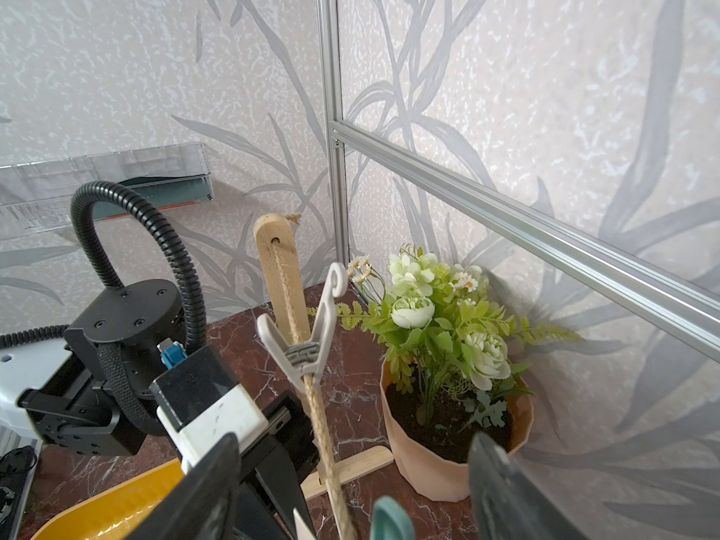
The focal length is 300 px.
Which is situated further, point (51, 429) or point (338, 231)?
point (338, 231)

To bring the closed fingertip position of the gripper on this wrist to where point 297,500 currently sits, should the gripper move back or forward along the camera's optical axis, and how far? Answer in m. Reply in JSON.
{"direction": "forward", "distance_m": 0.081}

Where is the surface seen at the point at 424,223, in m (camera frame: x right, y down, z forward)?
(0.117, -0.080, 0.567)

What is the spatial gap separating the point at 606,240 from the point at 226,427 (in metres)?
0.368

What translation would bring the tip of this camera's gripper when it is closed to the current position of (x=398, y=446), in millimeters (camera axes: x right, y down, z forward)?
(54, 173, 320)

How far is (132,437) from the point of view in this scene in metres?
0.233

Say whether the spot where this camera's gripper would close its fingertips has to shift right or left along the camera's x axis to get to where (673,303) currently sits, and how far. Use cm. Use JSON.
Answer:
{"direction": "right", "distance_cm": 25.7}

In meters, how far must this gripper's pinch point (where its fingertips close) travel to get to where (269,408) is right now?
0.138

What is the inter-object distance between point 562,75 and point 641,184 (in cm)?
12.2

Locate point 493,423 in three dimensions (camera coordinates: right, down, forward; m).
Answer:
(0.177, 0.190, 0.406)

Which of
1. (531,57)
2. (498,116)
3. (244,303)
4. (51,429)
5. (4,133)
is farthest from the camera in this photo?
(244,303)

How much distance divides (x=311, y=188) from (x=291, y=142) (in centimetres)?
12.0

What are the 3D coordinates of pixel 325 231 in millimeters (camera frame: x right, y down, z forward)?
(-103, -104, 888)

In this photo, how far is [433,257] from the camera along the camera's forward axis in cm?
40.9

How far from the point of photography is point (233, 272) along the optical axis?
81.2 centimetres

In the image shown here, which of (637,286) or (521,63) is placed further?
(521,63)

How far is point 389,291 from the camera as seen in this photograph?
0.386 metres

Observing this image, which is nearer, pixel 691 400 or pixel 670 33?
pixel 670 33

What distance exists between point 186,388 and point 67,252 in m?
0.713

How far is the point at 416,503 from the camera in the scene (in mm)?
476

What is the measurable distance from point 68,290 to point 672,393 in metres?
1.003

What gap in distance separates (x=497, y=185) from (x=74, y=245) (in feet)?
2.624

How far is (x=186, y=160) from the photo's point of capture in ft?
2.023

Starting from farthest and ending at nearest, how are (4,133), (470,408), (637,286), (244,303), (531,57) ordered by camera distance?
(244,303)
(4,133)
(470,408)
(531,57)
(637,286)

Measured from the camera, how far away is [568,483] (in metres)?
0.444

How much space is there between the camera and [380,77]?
553 millimetres

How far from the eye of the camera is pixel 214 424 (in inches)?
5.09
